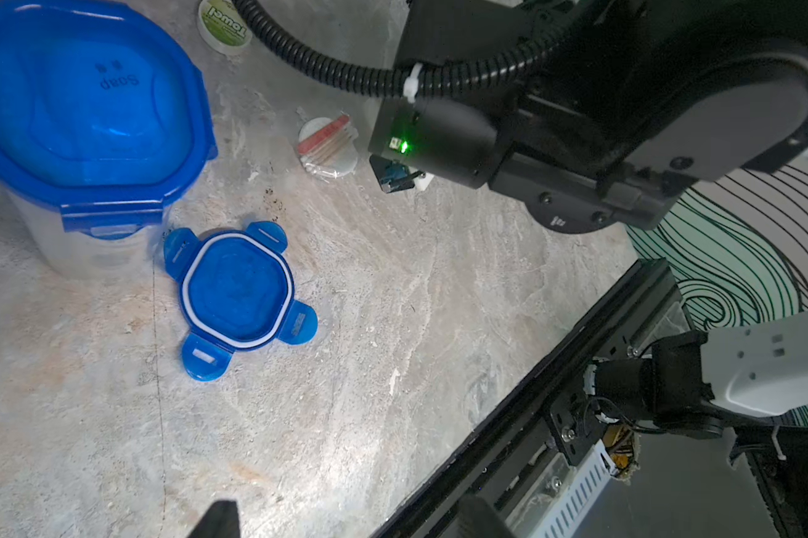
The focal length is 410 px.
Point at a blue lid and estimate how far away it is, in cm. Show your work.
Pixel: (78, 96)
Endpoints: (17, 193), (138, 14)
Size in pixels = √((138 - 17)² + (193 - 14)²) = 216 px
True size ≈ 8.5 cm
Distance = focal length · true size / size in pixels = 410 · 8.5 / 216 = 16.1 cm
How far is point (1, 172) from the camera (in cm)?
14.0
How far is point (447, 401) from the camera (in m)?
0.39
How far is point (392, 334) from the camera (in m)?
0.37
